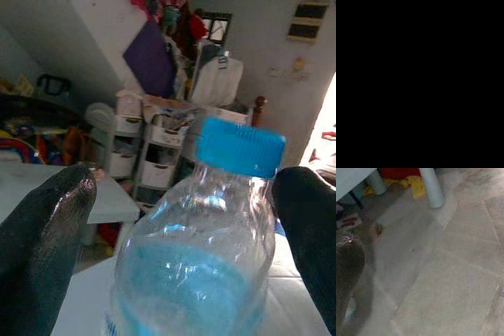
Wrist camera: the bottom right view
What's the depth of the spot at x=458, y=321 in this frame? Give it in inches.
35.7
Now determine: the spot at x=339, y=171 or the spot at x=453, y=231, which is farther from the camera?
spot at x=453, y=231
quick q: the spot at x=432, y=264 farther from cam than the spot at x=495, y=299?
Yes
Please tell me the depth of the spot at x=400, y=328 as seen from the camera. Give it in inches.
37.5
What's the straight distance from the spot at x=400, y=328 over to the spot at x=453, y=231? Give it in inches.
17.9
